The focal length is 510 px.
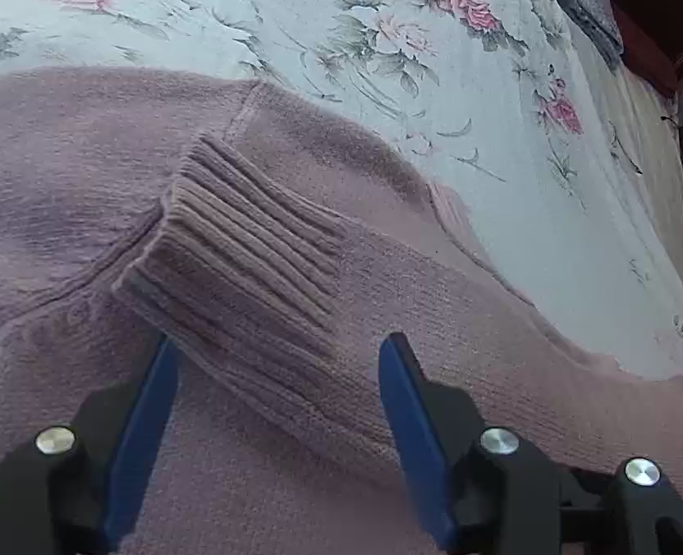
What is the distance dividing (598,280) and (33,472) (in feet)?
1.982

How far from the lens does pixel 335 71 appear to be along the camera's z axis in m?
0.504

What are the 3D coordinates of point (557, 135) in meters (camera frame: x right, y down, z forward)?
(0.334, -0.204, 0.695)

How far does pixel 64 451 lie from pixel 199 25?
379 millimetres

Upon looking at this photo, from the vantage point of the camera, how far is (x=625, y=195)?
0.746 metres

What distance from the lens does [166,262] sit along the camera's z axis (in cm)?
13.3

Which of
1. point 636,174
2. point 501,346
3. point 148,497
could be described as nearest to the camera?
point 148,497

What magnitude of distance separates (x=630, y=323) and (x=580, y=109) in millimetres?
432

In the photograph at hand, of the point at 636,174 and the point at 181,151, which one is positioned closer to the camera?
the point at 181,151

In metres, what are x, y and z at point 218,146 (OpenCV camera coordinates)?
(-0.042, -0.045, 0.167)

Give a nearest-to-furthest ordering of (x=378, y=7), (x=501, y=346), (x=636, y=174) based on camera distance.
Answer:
(x=501, y=346) < (x=378, y=7) < (x=636, y=174)

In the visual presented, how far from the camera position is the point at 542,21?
2.657 feet

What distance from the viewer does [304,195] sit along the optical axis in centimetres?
20.5

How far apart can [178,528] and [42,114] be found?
0.519 feet

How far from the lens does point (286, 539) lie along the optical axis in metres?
0.147

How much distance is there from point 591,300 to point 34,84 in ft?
1.798

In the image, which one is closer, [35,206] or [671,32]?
[35,206]

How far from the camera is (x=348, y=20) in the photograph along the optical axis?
57.3cm

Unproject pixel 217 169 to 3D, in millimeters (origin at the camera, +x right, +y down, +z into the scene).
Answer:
(-41, -35, 160)

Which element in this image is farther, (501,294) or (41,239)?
(501,294)

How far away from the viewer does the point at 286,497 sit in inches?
6.00

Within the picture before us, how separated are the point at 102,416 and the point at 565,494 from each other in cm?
8.2

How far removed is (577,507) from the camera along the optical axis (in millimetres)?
71
